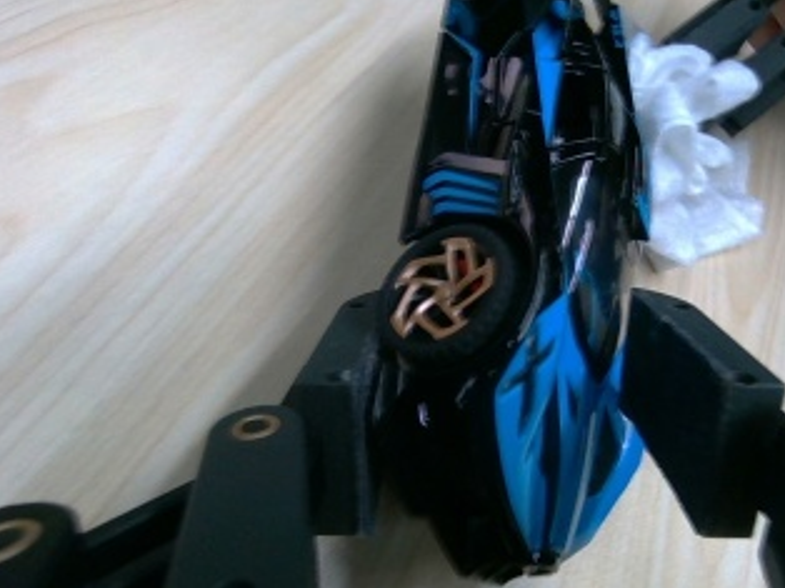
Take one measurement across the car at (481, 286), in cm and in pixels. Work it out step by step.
Real size ≈ 3.7 cm
Opposite edges: (384, 284), (619, 291)
Size in the image = √((619 - 384)² + (291 - 284)²) = 235 px
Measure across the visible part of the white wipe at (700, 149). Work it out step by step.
Real size ≈ 5.6 cm
Opposite edges: (691, 46), (710, 250)
Size in the image = √((710 - 691)² + (250 - 46)²) = 205 px
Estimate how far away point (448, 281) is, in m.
0.08
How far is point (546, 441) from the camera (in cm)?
7.6
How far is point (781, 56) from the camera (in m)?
0.14
